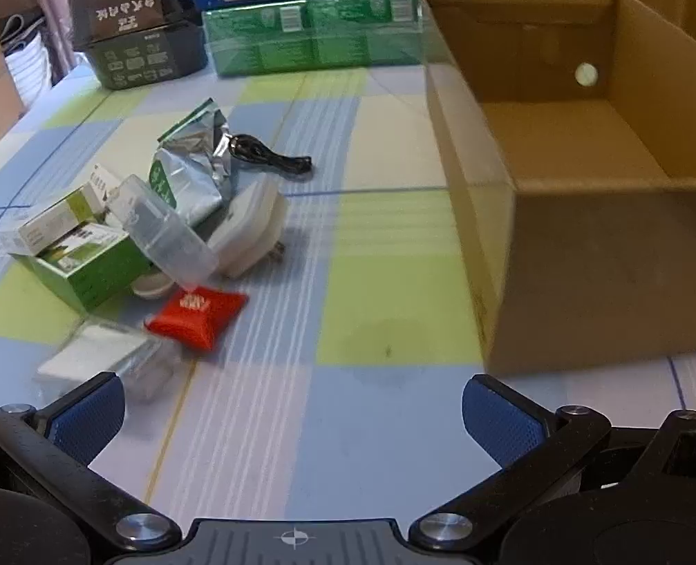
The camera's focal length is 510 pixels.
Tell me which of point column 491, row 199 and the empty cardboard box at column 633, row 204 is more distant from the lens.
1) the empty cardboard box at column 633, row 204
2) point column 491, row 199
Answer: 2) point column 491, row 199
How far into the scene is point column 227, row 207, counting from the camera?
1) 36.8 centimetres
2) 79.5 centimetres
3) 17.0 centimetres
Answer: 1) 36.8 centimetres
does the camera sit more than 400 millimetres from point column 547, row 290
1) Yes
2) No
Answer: 2) No
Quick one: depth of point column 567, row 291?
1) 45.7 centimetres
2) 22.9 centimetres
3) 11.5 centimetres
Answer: 2) 22.9 centimetres
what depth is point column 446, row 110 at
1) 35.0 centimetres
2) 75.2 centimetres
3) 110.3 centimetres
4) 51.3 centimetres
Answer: 1) 35.0 centimetres
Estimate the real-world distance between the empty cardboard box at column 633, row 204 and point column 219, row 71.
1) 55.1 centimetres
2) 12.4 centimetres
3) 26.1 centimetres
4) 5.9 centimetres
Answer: 1) 55.1 centimetres
